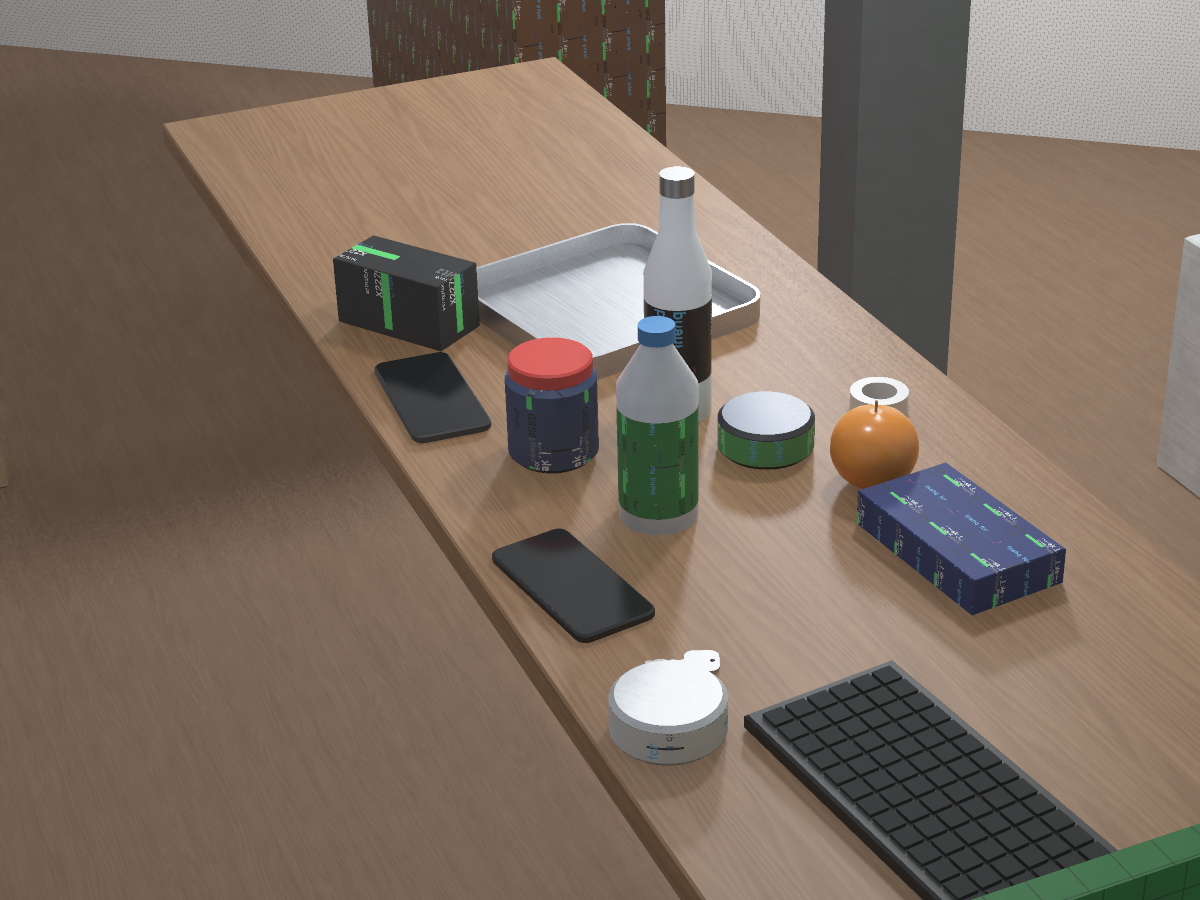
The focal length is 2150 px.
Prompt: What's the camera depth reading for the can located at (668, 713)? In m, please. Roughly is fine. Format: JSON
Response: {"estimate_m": 1.5}

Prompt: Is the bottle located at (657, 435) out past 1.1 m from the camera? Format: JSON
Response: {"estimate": true}

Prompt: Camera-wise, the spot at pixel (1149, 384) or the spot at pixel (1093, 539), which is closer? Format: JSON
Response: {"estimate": "spot at pixel (1093, 539)"}

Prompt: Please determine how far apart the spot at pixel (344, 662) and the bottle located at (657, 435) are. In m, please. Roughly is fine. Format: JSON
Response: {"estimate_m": 1.4}

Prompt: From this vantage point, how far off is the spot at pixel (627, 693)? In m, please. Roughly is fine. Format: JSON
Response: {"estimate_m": 1.5}

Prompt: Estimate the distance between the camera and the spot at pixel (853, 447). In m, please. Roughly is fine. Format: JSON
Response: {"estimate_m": 1.8}

